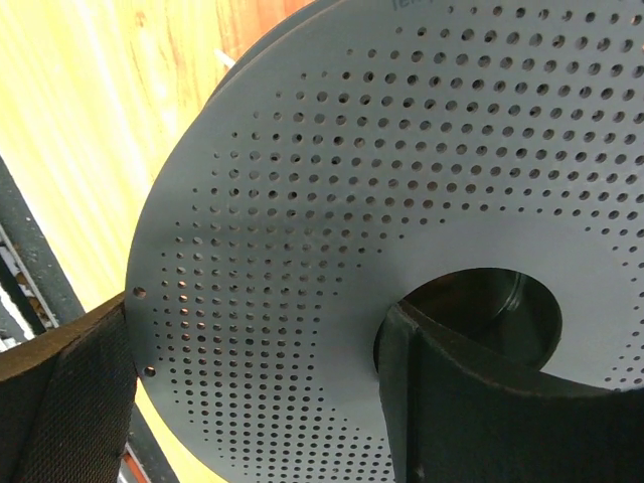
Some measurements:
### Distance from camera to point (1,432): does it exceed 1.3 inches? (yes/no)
yes

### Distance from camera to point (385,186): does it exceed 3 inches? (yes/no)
yes

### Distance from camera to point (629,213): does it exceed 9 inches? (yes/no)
no

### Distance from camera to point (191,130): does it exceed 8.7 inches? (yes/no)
no

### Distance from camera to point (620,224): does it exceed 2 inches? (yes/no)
yes

